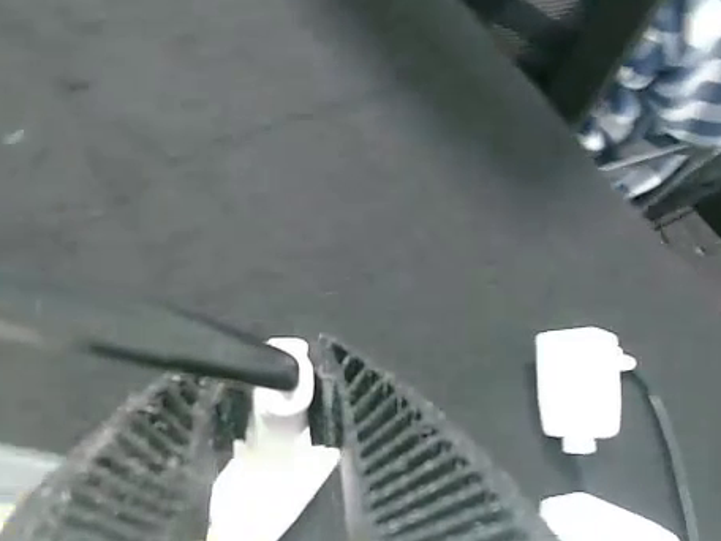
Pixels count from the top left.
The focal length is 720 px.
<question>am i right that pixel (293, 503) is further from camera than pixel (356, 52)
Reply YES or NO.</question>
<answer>NO.</answer>
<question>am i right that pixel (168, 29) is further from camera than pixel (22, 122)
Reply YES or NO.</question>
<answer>YES.</answer>
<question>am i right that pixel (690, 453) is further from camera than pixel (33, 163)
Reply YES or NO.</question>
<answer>YES.</answer>
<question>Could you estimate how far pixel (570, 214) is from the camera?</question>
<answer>16.2 inches.</answer>
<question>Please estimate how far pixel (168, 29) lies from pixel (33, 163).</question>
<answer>4.3 inches.</answer>
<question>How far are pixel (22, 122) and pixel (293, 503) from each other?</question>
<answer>8.0 inches.</answer>
